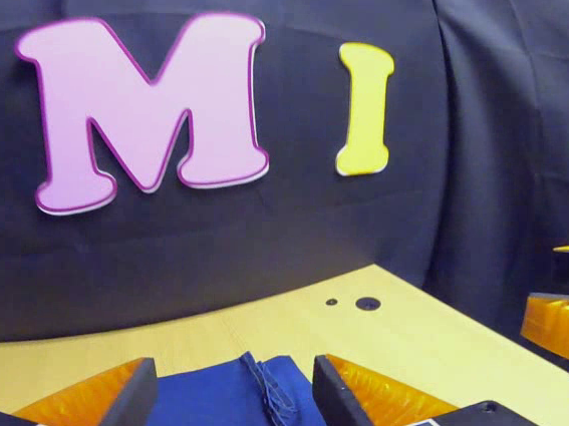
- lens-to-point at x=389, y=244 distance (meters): 0.83
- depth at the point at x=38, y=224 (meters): 0.36
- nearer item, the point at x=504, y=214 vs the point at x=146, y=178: point at x=146, y=178
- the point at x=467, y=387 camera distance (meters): 0.41
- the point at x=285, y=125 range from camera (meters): 0.52
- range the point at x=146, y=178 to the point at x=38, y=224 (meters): 0.18
